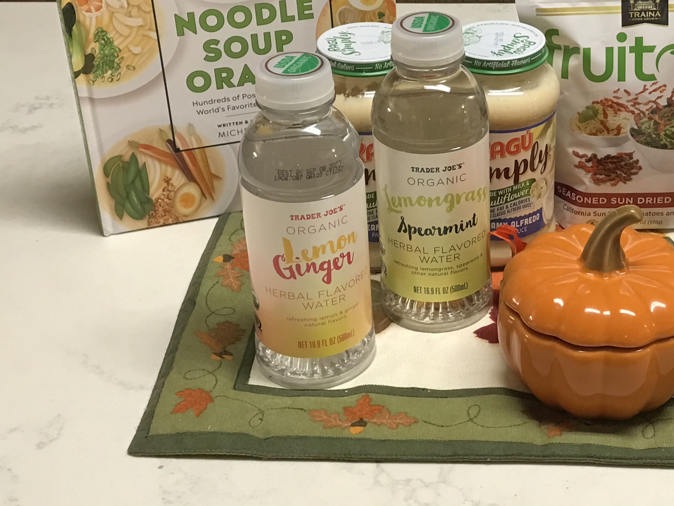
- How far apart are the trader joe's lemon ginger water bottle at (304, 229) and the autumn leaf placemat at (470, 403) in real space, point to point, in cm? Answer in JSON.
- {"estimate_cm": 14.5}
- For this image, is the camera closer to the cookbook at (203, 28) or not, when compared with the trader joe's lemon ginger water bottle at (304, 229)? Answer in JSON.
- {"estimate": false}
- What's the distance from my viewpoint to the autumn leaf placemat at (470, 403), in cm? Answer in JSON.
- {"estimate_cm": 92.3}
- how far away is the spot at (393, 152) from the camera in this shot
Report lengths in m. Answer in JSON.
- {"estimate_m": 0.924}
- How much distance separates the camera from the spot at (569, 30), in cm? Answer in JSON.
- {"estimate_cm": 103.9}
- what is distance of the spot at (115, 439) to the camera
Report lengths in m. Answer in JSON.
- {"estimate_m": 0.909}
